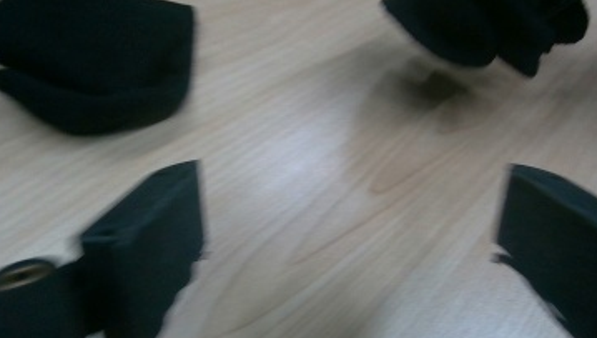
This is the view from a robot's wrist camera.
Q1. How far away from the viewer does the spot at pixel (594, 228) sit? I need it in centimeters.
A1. 5.9 cm

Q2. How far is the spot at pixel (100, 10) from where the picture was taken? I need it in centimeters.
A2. 17.6 cm

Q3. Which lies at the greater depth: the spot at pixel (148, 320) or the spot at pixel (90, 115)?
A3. the spot at pixel (90, 115)

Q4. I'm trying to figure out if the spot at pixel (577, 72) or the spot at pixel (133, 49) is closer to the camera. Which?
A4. the spot at pixel (133, 49)

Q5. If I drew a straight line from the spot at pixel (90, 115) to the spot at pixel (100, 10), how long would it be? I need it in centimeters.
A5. 6.1 cm

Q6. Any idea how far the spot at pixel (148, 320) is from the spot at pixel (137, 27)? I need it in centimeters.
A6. 15.3 cm

